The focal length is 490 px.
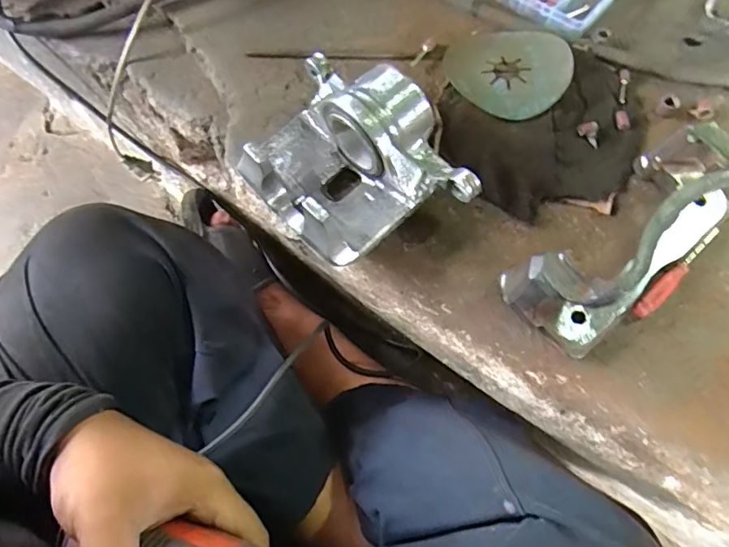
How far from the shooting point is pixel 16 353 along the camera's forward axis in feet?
1.141

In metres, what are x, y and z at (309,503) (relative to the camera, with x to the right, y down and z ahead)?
(-0.046, 0.195, 0.418)

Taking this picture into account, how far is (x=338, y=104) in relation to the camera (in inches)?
13.45

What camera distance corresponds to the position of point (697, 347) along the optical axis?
1.126ft

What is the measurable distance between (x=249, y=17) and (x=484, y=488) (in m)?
0.472

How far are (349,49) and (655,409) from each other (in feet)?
1.280

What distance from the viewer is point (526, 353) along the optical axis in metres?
0.352

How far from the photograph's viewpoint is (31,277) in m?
0.364

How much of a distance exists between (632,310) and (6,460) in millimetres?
391

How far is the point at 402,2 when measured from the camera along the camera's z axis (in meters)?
0.482

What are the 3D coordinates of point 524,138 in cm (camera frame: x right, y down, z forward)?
(13.3, -11.2, 41.0)

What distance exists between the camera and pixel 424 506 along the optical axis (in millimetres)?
339

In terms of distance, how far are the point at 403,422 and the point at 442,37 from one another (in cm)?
35.1

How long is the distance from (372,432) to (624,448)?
18.8cm

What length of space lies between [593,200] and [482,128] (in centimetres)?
10.7

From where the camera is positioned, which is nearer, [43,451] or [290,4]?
[43,451]

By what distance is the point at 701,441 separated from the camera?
0.318 metres

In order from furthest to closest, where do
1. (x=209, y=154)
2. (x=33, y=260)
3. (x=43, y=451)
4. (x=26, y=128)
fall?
1. (x=26, y=128)
2. (x=209, y=154)
3. (x=33, y=260)
4. (x=43, y=451)

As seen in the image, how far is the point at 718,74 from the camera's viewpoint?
0.446 metres

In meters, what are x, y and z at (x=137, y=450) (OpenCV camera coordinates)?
(-0.119, 0.093, 0.258)

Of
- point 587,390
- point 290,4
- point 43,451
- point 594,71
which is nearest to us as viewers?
point 43,451

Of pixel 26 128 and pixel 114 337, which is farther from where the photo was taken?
pixel 26 128

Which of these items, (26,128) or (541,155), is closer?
(541,155)
